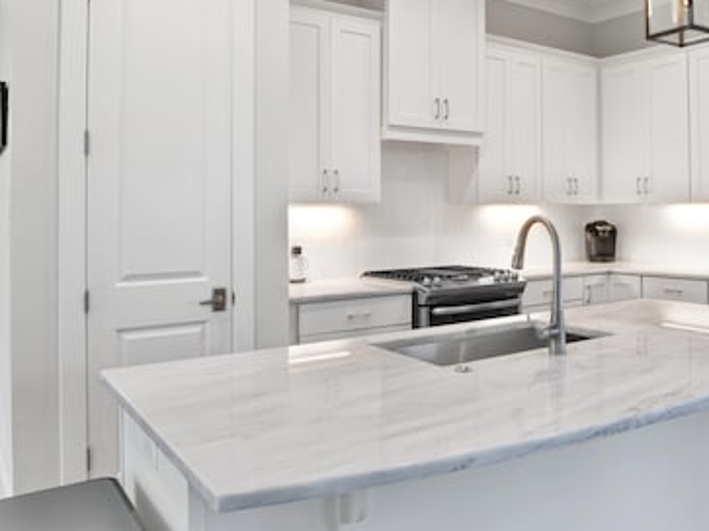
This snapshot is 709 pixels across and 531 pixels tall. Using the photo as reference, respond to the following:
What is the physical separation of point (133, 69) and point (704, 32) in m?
2.16

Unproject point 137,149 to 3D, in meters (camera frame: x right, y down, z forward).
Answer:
(-0.87, -0.48, 2.89)

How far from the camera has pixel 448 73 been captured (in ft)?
13.3

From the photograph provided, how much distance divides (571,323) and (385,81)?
2.03 m

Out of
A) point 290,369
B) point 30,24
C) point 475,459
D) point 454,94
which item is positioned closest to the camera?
point 475,459

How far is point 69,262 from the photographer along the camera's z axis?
2.80m

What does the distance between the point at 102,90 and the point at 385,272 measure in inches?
79.2

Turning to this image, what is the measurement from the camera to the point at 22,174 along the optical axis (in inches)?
107

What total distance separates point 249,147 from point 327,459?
2.13m

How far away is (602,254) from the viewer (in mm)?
5135

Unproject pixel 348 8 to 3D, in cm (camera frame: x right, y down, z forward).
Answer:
(-3, -142, 374)

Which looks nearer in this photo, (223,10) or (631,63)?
(223,10)

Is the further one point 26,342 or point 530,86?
point 530,86

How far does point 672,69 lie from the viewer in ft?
14.6

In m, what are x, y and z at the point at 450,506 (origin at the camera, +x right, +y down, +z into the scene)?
(0.24, 0.59, 1.72)

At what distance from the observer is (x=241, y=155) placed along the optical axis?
3098 millimetres

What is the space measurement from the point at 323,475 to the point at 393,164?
3.43m

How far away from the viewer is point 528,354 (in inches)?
76.8

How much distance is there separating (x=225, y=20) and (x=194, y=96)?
0.38 metres

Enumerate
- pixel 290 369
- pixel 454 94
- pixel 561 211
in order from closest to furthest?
pixel 290 369 < pixel 454 94 < pixel 561 211

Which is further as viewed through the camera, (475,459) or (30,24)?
(30,24)

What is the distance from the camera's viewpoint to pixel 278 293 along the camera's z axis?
3262 mm

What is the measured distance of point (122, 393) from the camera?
1.73 meters
